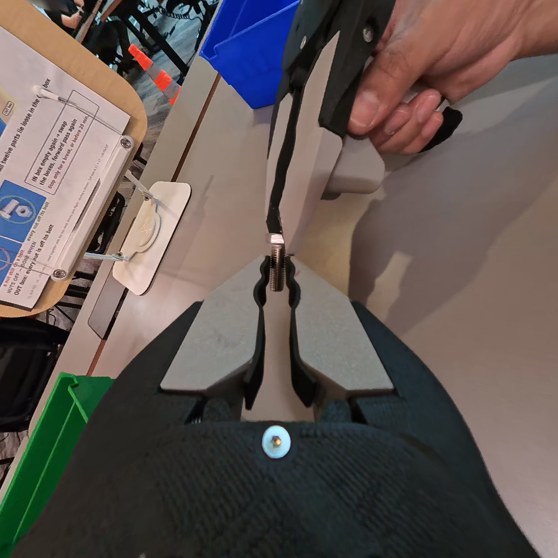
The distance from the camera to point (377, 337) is 80 millimetres.
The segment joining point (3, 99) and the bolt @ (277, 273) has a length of 372 millimetres.
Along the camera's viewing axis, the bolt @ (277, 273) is 143 millimetres out.
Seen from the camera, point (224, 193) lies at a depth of 376 millimetres.
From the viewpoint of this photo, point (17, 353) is 1436 millimetres away.
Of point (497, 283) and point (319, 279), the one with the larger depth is point (497, 283).
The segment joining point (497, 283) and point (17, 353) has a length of 2216 millimetres.
